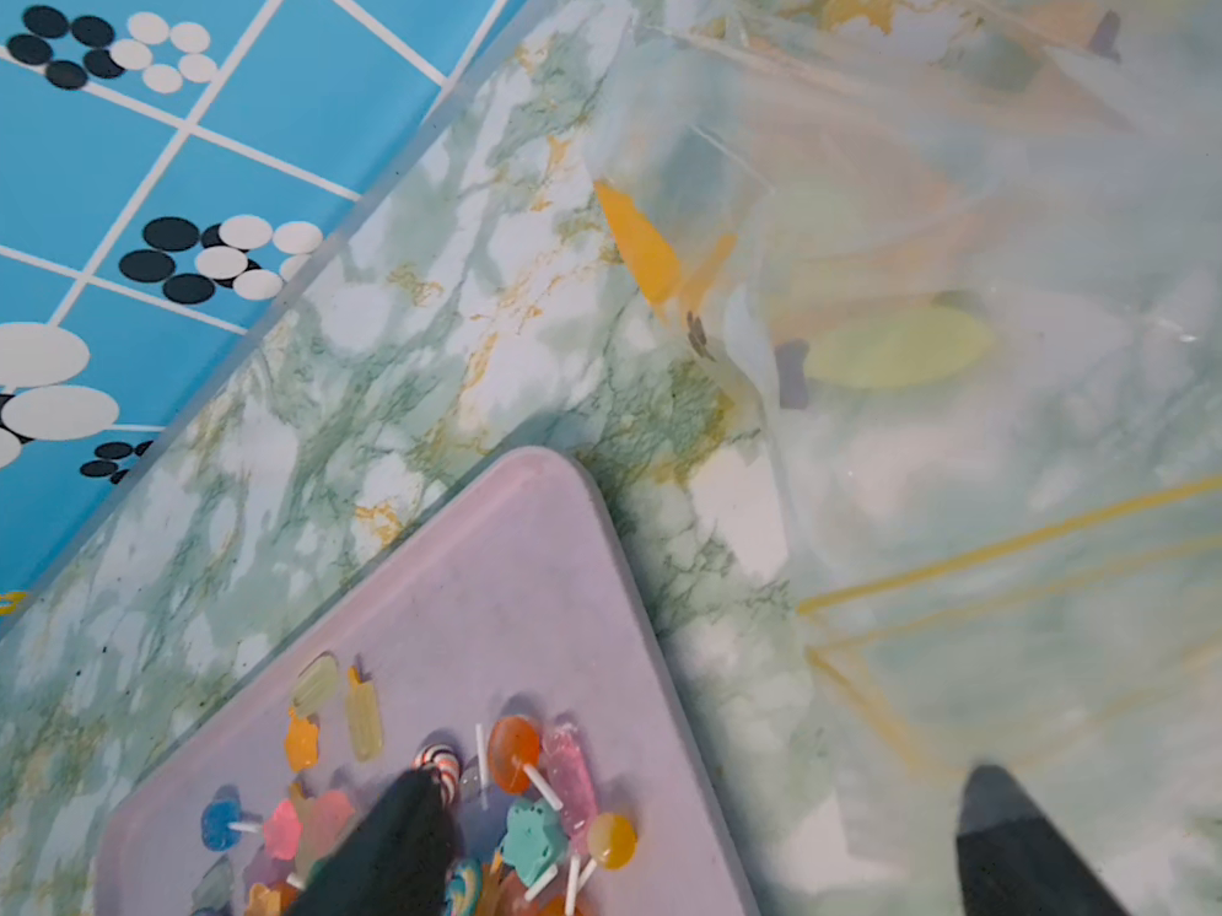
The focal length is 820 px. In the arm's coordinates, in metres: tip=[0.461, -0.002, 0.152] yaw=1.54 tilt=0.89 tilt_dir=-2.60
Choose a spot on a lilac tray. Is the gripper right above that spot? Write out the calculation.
Lilac tray: pixel (498, 619)
Going straight down, the gripper lands at: (988, 686)
Offset right in the image: about -0.171 m
Offset up in the image: about 0.009 m
Image right, in the arm's axes = (cos(yaw), sin(yaw)) = (cos(1.54), sin(1.54)) = (0.031, 1.000)
Image up, in the arm's axes = (-sin(yaw), cos(yaw)) = (-1.000, 0.031)
Move = offset right * image right + offset up * image up = -0.171 * (0.031, 1.000) + 0.009 * (-1.000, 0.031) = (-0.014, -0.171) m
New position = tip + move = (0.461, -0.002) + (-0.014, -0.171) = (0.447, -0.173) m
Length of the move = sqrt((-0.014)^2 + (-0.171)^2) = 0.172 m
Lined up (within 0.02 m)? 0.172 >= 0.02, so no
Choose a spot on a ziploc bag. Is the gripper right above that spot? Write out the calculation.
Ziploc bag: pixel (1161, 522)
Going straight down, the gripper lands at: (988, 686)
Offset right in the image: about 0.042 m
Offset up in the image: about 0.037 m
Image right, in the arm's axes = (cos(yaw), sin(yaw)) = (cos(1.54), sin(1.54)) = (0.031, 1.000)
Image up, in the arm's axes = (-sin(yaw), cos(yaw)) = (-1.000, 0.031)
Move = offset right * image right + offset up * image up = 0.042 * (0.031, 1.000) + 0.037 * (-1.000, 0.031) = (-0.036, 0.043) m
New position = tip + move = (0.461, -0.002) + (-0.036, 0.043) = (0.425, 0.041) m
Length of the move = sqrt((-0.036)^2 + 0.043^2) = 0.056 m
Lined up (within 0.02 m)? 0.056 >= 0.02, so no
